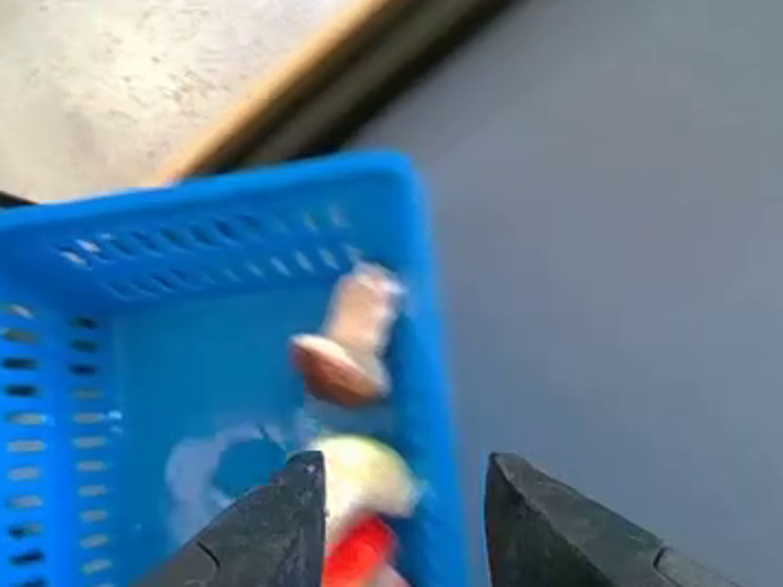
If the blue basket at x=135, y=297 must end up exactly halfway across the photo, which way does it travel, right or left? Right
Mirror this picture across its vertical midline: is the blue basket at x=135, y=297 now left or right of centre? Right
